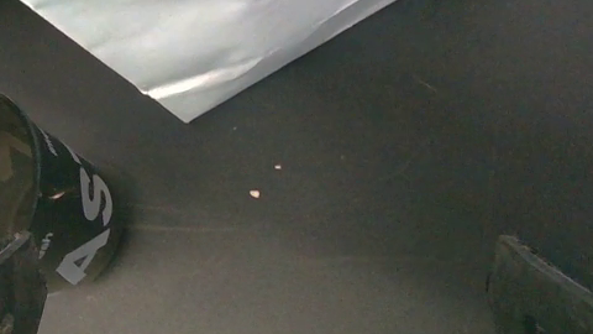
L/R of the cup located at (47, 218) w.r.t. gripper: left
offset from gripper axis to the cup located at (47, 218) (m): left: 0.076 and down: 0.042
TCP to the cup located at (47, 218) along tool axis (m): 0.062
